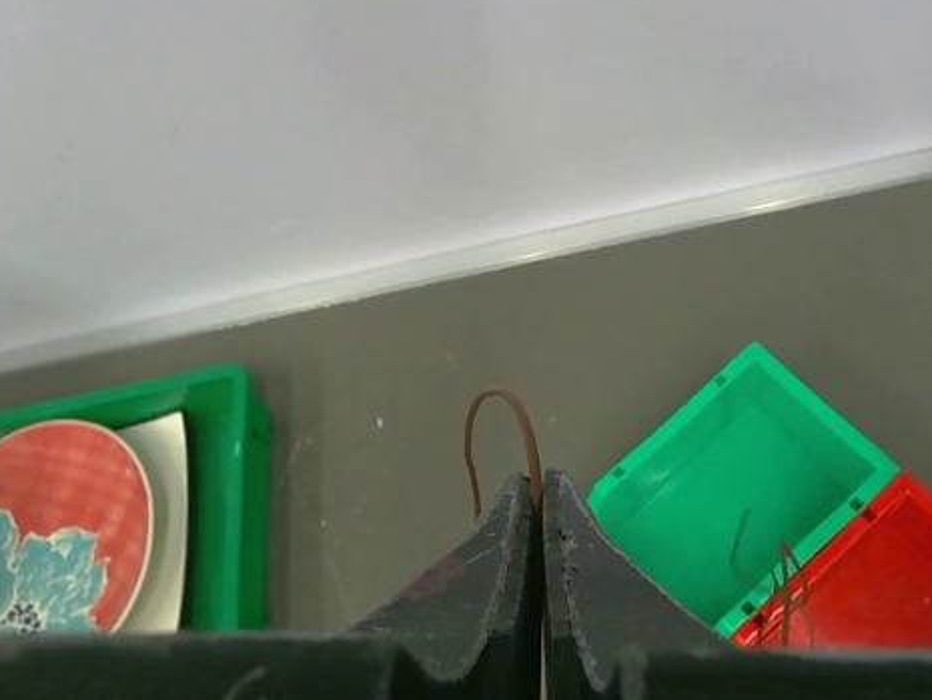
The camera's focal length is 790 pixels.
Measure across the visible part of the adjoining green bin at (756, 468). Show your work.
Real span ≈ 11.6 cm
Opposite edges: (674, 418), (806, 558)
Span in pixels = sqrt((806 - 674)^2 + (558 - 418)^2) = 192 px
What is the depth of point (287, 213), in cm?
62.6
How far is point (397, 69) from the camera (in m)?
0.51
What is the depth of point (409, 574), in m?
0.58
